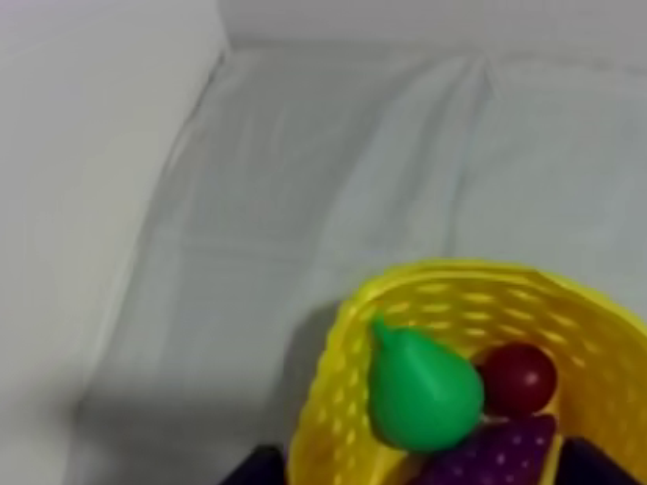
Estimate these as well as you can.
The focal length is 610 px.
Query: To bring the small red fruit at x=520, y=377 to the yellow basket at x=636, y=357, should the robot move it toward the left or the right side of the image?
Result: right
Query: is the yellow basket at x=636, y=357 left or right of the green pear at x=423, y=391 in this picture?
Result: right
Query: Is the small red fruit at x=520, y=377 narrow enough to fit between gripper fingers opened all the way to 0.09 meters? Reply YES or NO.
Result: YES
